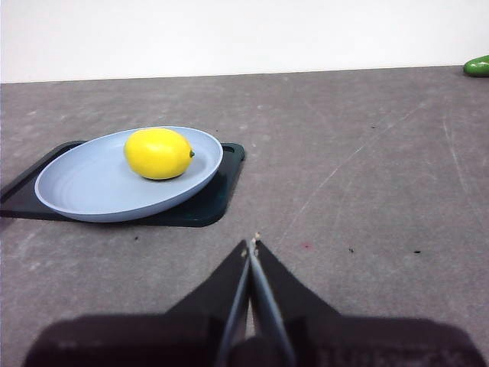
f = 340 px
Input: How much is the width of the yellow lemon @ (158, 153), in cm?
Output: 7.3 cm
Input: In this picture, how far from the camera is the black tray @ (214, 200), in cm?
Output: 36.1 cm
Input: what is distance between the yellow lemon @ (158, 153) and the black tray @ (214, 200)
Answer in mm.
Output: 76 mm
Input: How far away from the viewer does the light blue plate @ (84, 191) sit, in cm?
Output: 38.3 cm
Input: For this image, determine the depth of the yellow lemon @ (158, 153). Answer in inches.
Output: 14.2 in
